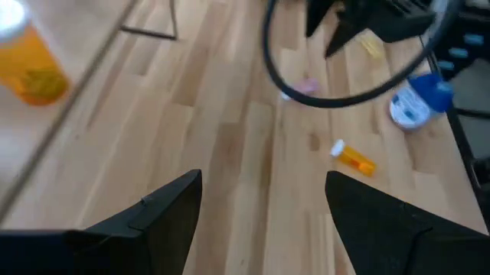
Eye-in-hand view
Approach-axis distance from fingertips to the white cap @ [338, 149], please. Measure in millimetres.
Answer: around 251 mm
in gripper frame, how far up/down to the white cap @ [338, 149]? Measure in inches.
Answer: down by 3.4 in
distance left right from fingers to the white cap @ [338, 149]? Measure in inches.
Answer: right by 5.0 in
